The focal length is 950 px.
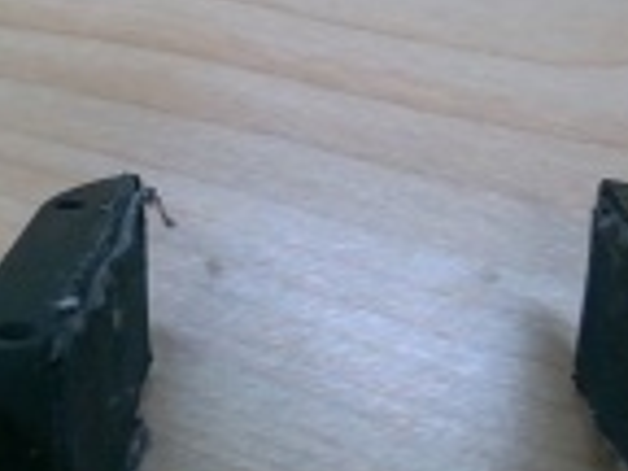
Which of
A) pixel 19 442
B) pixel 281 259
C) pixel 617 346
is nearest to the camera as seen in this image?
pixel 19 442

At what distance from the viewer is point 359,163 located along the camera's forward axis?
12.3 cm

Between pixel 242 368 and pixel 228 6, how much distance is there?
0.06 metres

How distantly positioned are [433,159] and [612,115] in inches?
1.01

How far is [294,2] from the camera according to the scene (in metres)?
0.14

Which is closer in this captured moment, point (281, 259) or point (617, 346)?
point (617, 346)

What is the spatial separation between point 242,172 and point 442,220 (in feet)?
0.09

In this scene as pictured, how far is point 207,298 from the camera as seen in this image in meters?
0.11

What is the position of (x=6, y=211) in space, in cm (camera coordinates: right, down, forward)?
(-3.9, -0.3, 11.8)

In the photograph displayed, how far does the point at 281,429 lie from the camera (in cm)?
10.6

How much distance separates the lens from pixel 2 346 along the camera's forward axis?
66mm

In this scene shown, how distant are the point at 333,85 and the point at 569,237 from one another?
0.04 metres

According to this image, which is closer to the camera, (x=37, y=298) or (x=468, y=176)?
(x=37, y=298)

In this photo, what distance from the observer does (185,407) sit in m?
0.11

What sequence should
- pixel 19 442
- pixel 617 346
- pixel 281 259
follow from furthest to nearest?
pixel 281 259, pixel 617 346, pixel 19 442

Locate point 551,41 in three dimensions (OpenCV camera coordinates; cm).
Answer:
(3.3, -2.7, 13.4)

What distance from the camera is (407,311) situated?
0.371 ft

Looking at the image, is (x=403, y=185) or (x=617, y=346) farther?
(x=403, y=185)

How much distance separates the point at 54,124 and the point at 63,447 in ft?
0.22

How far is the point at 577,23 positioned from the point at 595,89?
12 mm

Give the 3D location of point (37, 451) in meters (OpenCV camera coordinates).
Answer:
(-0.020, 0.015, 0.067)

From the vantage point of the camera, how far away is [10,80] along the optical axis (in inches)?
5.01

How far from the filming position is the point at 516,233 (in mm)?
119
